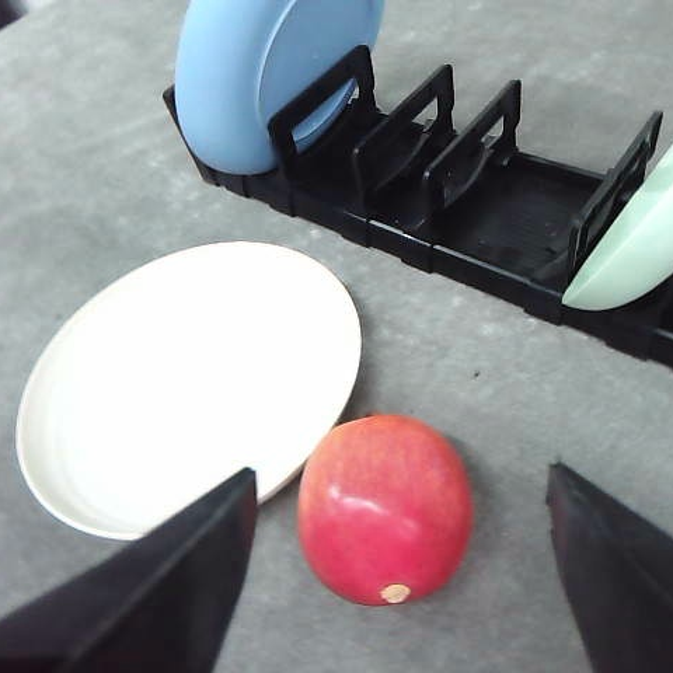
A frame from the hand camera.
<question>Which has the lower depth value, the pomegranate at x=383, y=501 or the blue plate at x=250, y=55?</question>
<answer>the pomegranate</answer>
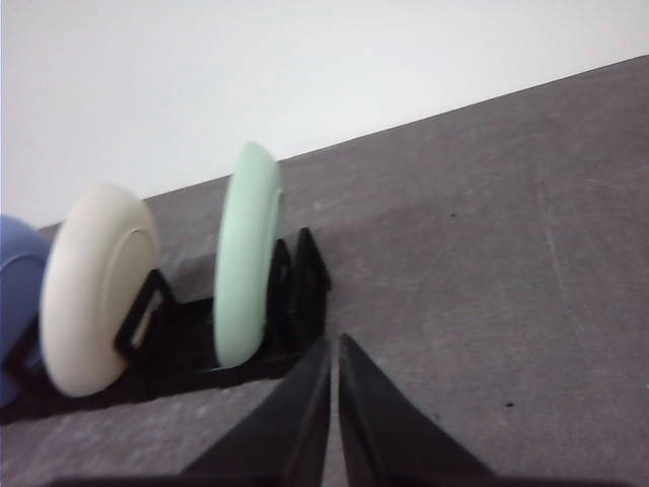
<question>Which has the lower depth value, the white plate at x=104, y=251 or the black plastic dish rack at x=174, y=359?</question>
<answer>the white plate</answer>
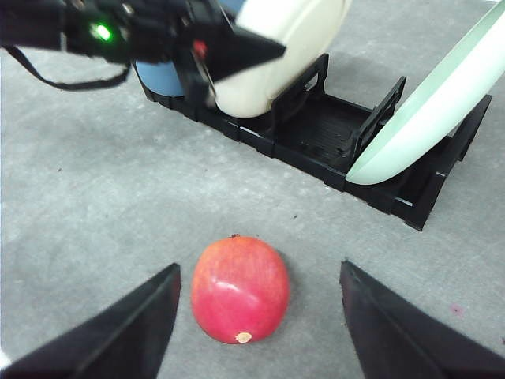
<question>Which has the lower depth value, the pomegranate at x=241, y=280 or the black plastic dish rack at x=318, y=132?</question>
<answer>the pomegranate</answer>
